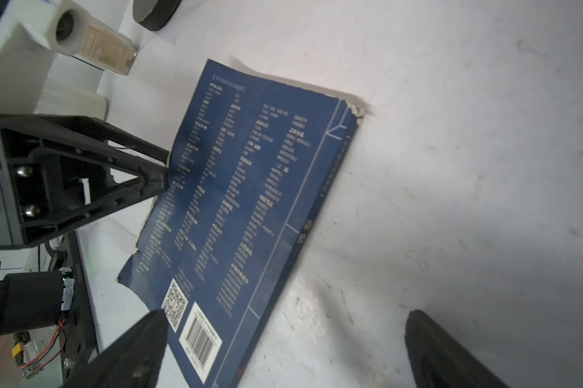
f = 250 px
Q1. Tell me whether the blue book needs to go down or up in the image to reach the barcode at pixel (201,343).
A1. Down.

Q2. Could you check whether the gripper is right or left of the barcode in this image?
A2. Right.

Q3. As pictured, is the blue book to the right or the left of the gripper fingers?
A3. Left.

